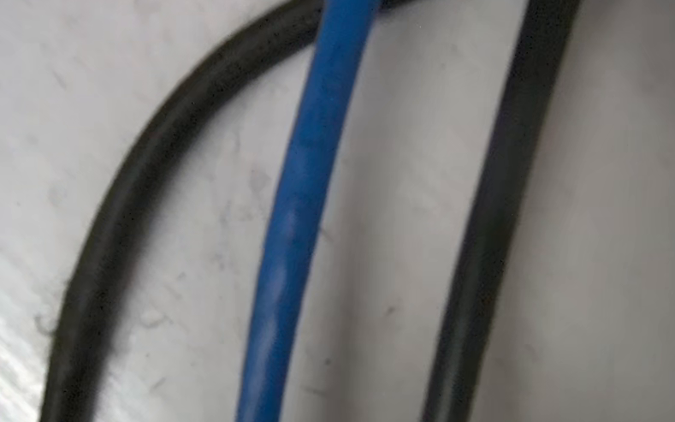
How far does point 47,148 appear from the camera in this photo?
84 millimetres

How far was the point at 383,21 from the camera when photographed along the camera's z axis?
86 mm

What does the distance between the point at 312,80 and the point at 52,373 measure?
0.055m

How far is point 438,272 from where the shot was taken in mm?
88

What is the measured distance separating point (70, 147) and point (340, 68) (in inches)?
1.63

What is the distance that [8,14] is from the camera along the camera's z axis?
0.082m

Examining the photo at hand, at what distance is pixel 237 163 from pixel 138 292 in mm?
24

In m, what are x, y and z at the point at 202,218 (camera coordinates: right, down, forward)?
(-0.020, 0.001, 0.086)

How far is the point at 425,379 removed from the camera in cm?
9.0

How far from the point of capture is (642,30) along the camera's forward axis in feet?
0.289

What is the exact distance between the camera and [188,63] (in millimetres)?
84

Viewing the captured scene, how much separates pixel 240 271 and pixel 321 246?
0.042ft

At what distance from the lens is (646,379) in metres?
0.092

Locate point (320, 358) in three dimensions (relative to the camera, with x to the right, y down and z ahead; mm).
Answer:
(-3, 22, 88)

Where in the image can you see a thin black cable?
(504, 169)

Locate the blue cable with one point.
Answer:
(317, 169)
